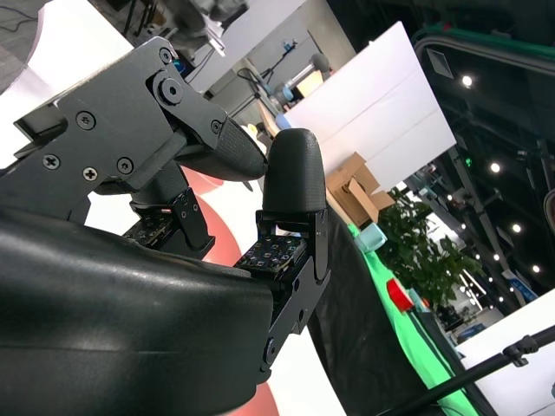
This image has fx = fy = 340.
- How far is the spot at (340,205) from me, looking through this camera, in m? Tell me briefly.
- Depth: 2.37 m.
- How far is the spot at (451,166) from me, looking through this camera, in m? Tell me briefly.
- Depth: 4.63 m.
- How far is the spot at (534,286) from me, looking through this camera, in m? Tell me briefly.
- Depth: 4.56 m.
